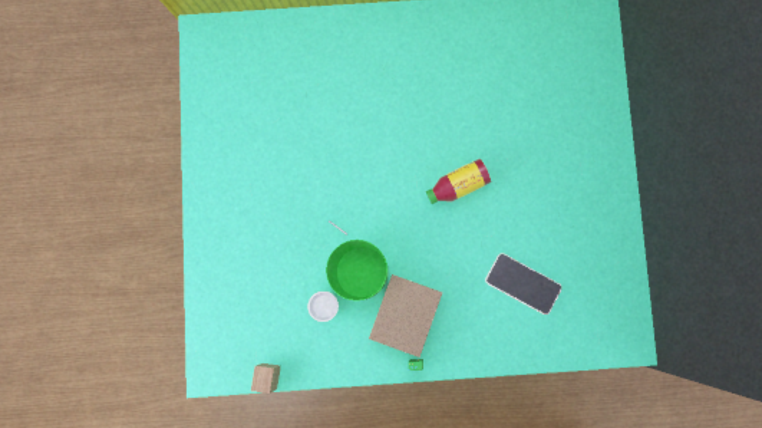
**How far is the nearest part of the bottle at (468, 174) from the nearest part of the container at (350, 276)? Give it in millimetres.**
141 millimeters

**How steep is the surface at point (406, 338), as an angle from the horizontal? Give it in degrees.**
0°

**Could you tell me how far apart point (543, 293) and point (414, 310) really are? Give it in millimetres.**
265 millimeters

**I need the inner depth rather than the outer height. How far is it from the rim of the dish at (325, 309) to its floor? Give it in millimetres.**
11 millimeters

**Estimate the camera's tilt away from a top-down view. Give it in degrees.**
10°

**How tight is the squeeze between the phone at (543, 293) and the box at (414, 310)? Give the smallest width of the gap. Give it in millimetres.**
91 millimeters

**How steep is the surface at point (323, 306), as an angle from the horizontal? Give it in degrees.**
0°

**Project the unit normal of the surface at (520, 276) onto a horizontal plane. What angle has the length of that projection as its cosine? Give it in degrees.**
90°

